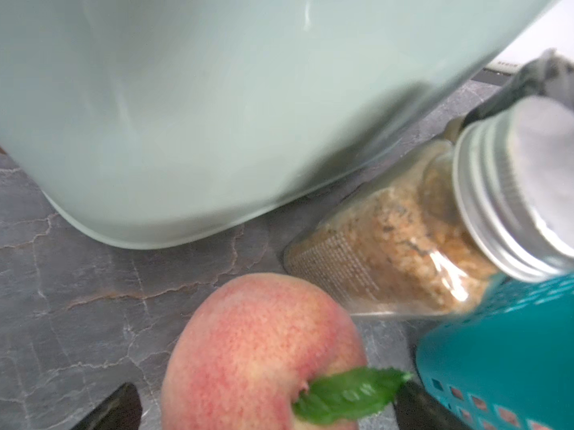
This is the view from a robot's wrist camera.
### With respect to the teal basket near (531,370), where is the silver-lidded spice jar near (510,203) in depth from the camera: farther or closer?
1. closer
2. farther
1.

### is the teal basket near (531,370) on the left of the claw?
1. No
2. Yes
1.

### is the silver-lidded spice jar near (510,203) sitting to the left of the fingers?
1. Yes
2. No
2.

### To head to the teal basket near (531,370), should the silver-lidded spice jar near (510,203) move down or up in the image?
1. up
2. down
2.

